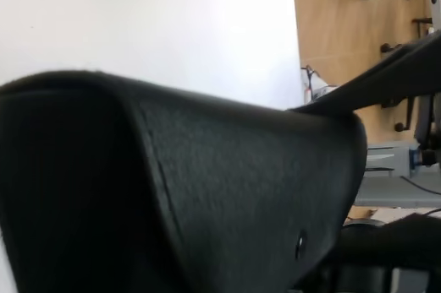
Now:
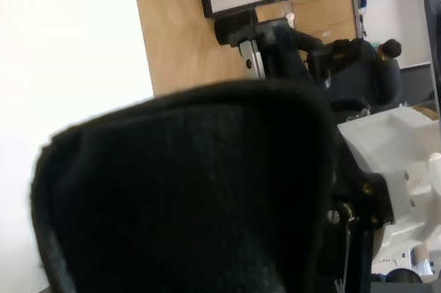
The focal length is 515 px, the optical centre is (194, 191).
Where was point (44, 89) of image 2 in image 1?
[192, 42]
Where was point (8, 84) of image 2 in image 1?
[160, 36]
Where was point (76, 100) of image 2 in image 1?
[221, 54]
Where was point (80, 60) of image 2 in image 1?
[227, 12]
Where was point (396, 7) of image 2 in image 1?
out of view
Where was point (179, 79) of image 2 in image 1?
[312, 36]
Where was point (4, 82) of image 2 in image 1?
[157, 34]
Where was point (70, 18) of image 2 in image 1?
out of view
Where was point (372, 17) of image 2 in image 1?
out of view
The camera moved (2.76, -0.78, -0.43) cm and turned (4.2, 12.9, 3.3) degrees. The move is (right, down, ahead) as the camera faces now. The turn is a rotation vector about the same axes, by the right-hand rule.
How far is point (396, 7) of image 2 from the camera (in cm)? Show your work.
In image 1: out of view, so can't triangulate
Depth ≈ 376.7 cm
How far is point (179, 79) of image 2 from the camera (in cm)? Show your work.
In image 1: (312, 36)
Lens distortion: small
Without the rotation = (312, 36) rotated by (-4.2, -12.9, -3.3) degrees = (185, 77)
Disparity in x = 185 − 179 = 6 px, too small to triangulate
Depth ≈ 274.4 cm
